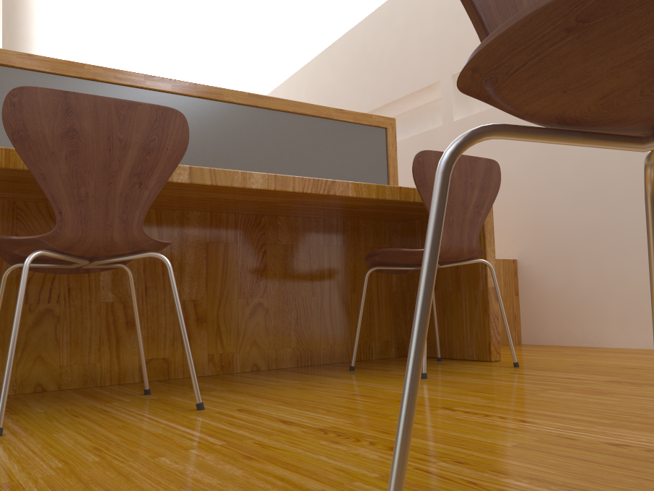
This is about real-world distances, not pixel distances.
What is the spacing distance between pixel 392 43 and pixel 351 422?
10.6ft

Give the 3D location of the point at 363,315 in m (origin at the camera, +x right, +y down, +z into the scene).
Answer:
(0.15, 0.28, 2.54)

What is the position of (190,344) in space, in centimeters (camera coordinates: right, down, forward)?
(-45, 33, 213)

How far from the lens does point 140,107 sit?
142cm

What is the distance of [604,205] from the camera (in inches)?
109

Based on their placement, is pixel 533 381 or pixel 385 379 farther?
pixel 385 379

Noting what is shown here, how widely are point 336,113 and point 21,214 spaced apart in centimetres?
127

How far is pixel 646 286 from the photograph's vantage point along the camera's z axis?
2603 mm

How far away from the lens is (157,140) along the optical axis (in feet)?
4.73

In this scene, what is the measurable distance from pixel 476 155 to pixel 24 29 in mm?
3390

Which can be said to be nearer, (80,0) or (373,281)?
(373,281)

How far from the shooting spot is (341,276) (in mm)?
2499

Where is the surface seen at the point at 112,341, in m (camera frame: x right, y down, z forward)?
(-0.67, 0.30, 1.99)

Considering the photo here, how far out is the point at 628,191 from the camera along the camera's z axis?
2.68 m

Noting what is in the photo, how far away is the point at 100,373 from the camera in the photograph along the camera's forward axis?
1.96 m

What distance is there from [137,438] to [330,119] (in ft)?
5.68

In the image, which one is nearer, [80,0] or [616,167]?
[616,167]

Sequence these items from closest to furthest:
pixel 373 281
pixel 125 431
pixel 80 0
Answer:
pixel 125 431
pixel 373 281
pixel 80 0

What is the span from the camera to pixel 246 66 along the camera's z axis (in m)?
5.93

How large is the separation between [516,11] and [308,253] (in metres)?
1.88

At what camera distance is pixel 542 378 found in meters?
1.77

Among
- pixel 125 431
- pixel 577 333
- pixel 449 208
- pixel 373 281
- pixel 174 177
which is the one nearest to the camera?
pixel 125 431

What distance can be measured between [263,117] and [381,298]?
2.81 ft
